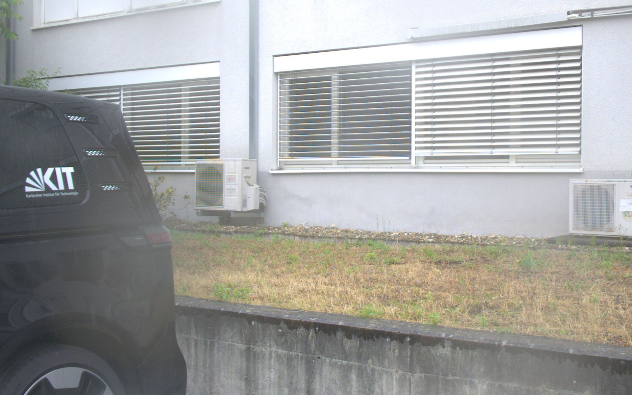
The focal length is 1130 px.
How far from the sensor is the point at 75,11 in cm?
1724

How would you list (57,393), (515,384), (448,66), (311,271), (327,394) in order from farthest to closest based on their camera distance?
1. (448,66)
2. (311,271)
3. (327,394)
4. (515,384)
5. (57,393)

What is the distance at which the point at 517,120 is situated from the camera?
44.8 ft

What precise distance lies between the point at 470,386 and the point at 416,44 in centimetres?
760

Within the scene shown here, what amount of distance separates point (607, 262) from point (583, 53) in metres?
2.56

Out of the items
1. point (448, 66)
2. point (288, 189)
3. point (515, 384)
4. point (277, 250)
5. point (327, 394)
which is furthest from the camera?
point (288, 189)

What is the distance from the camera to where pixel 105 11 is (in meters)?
16.7

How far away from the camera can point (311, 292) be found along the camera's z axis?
7.57 m

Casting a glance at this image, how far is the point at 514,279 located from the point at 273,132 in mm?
6140

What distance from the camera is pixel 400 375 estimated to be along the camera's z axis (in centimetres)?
565

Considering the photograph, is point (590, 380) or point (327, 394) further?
point (327, 394)

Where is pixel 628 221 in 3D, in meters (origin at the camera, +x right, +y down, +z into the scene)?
(2.88, 0.25, 10.32)

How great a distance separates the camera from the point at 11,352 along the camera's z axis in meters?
4.49

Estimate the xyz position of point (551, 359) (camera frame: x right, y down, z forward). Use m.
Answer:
(1.06, 0.74, 5.06)

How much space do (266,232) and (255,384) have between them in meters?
6.80

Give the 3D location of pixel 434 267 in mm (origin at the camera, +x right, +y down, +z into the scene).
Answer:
(998, 609, 9345)

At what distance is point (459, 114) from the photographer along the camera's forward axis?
12.2 meters

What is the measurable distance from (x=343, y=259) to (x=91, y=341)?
530 centimetres

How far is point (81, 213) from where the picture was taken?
4.94 meters

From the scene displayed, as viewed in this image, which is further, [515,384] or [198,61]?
[198,61]

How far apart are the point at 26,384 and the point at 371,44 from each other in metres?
8.81

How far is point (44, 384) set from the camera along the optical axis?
4.67 metres
